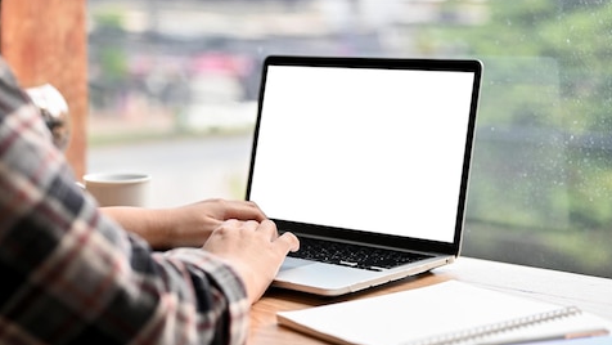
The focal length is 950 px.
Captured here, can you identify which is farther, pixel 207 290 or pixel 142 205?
pixel 142 205

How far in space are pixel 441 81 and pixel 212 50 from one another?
66 centimetres

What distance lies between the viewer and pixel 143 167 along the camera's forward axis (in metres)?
1.94

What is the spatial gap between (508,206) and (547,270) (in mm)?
248

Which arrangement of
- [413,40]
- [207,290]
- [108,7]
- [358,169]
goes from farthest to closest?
[108,7] > [413,40] > [358,169] > [207,290]

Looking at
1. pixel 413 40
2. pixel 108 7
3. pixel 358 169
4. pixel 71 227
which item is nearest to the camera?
pixel 71 227

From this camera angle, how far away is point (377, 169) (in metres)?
1.29

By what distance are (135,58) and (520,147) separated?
80 centimetres

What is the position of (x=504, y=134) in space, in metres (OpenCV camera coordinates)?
(0.32, -0.06, 1.52)

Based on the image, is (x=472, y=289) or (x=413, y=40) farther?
(x=413, y=40)

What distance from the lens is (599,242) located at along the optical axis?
1.45 metres

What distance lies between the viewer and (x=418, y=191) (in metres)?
1.25

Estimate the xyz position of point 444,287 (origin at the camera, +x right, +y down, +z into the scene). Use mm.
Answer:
(160, 133, 1102)

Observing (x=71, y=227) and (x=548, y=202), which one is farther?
(x=548, y=202)

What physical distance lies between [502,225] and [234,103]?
56 cm

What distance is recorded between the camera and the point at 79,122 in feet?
6.33

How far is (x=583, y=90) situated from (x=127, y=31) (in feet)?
3.00

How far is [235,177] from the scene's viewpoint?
1.81 meters

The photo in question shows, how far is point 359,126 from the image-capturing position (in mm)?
1315

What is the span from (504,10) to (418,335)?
743 mm

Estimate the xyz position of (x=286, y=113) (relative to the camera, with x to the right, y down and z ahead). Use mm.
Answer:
(-29, -85, 1376)

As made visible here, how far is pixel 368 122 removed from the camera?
4.30 feet

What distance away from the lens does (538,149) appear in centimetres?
149
